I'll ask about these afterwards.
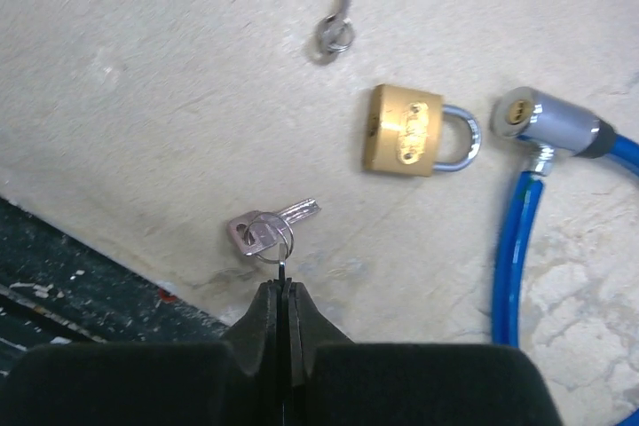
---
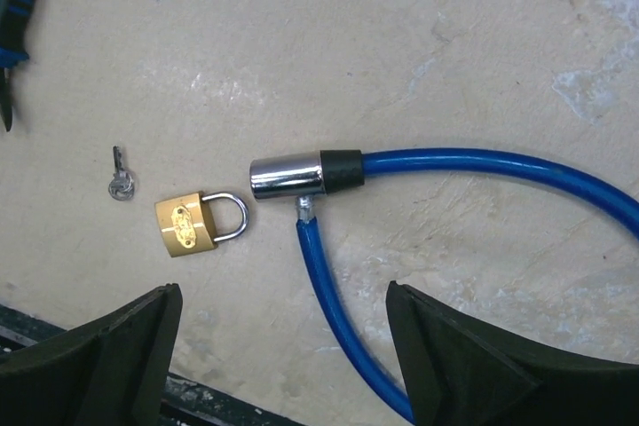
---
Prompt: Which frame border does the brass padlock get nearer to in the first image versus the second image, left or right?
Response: Right.

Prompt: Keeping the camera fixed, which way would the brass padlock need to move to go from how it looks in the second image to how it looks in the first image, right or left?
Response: Right.

